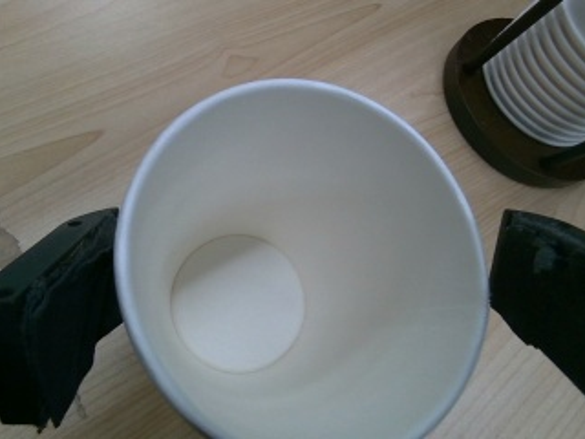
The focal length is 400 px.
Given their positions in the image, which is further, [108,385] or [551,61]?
[551,61]

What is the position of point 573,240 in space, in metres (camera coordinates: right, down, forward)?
(0.052, 0.004, 0.076)

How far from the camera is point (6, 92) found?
6.10 inches

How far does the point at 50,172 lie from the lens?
15.1 centimetres

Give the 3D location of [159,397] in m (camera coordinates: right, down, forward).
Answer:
(-0.047, 0.064, 0.139)

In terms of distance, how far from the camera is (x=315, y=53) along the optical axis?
210 millimetres

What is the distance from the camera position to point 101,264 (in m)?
0.075

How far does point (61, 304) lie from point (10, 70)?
0.478ft

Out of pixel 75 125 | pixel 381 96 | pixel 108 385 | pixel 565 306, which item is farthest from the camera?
pixel 381 96

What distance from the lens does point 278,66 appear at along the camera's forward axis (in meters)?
0.200

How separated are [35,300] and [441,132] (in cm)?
20.8

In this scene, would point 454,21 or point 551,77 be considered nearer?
point 551,77

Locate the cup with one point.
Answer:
(291, 183)

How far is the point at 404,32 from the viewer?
0.235m

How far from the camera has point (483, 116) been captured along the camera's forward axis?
21.5 cm

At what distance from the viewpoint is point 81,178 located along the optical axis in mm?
153

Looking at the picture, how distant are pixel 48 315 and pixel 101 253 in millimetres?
17
